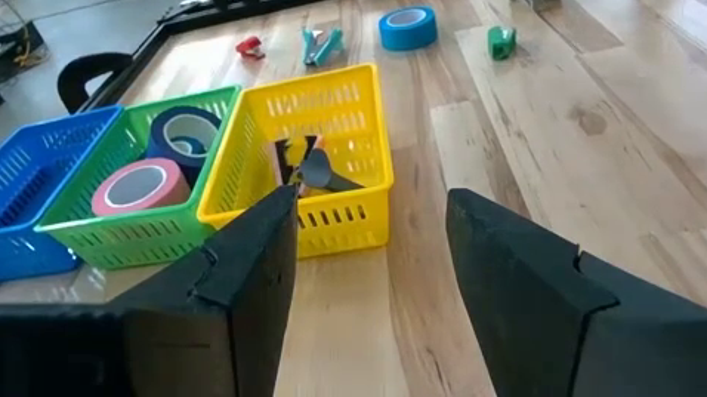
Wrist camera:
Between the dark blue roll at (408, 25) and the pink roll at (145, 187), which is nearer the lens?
The pink roll
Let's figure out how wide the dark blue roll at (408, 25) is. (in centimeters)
5.8 centimetres
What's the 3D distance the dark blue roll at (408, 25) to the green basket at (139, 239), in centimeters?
34.0 centimetres
